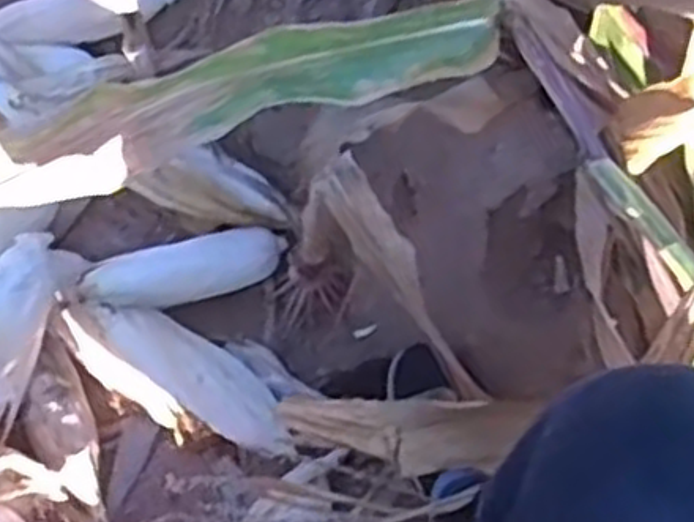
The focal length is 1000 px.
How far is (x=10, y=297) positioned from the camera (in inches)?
34.98

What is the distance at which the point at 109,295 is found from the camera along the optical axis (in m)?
0.920

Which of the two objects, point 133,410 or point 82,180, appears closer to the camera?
point 82,180

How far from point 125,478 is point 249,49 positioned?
1.366ft

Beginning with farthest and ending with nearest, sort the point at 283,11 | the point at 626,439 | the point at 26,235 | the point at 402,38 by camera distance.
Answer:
the point at 283,11, the point at 26,235, the point at 402,38, the point at 626,439

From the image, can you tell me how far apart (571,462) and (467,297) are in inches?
19.56

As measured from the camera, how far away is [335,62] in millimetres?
826

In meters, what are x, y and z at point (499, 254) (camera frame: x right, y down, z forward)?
(0.142, -0.006, 0.943)

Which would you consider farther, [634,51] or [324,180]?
[634,51]

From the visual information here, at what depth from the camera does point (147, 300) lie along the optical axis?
93.7 cm

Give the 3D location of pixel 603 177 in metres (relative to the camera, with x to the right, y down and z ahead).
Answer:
(0.206, -0.067, 0.810)

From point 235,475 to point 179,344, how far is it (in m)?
0.135

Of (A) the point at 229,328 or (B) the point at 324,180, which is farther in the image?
(A) the point at 229,328

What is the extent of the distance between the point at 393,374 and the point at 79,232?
0.347 m

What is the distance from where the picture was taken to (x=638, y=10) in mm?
988

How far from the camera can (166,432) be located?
3.092ft

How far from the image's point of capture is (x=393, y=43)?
839mm

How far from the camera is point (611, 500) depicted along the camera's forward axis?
45.0 centimetres

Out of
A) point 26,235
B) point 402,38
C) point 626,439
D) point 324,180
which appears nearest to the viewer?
point 626,439

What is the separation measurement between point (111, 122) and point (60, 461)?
1.039 feet

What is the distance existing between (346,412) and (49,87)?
1.819 feet

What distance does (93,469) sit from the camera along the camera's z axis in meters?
0.898

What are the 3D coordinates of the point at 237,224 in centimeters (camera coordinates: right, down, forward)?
(-10.9, -3.6, 98.8)
